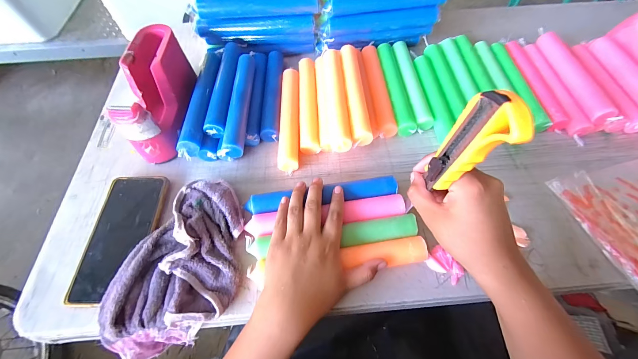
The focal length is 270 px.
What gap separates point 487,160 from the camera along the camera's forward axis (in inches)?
15.73

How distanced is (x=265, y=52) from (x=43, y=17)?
1.583 meters

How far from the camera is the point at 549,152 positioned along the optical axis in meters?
0.393

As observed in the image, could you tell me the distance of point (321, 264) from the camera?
0.902 feet

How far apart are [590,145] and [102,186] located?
717 millimetres

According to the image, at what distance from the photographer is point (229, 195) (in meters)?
0.344

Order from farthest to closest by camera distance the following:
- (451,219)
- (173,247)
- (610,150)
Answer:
(610,150), (173,247), (451,219)

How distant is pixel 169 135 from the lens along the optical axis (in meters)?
0.388

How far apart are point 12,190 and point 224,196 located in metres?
1.533

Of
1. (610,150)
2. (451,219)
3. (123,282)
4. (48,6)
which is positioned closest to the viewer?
(451,219)

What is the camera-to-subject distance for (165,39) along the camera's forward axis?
39.0cm

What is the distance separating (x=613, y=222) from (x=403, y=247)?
0.882 ft

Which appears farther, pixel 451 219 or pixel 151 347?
pixel 151 347

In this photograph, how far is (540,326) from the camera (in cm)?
21.9

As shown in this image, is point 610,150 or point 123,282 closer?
point 123,282

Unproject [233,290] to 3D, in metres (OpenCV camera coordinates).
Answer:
(-0.097, 0.126, 0.306)

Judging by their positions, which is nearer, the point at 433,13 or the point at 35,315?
the point at 35,315

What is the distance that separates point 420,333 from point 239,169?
0.390 m

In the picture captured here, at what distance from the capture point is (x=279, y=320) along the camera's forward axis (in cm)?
24.2

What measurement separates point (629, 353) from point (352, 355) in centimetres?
47.0

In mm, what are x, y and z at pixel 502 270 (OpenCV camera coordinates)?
(154, 77, 227)

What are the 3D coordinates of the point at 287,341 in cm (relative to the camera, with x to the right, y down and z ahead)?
(-2.8, 14.3, 23.9)

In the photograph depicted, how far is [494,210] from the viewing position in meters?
0.230
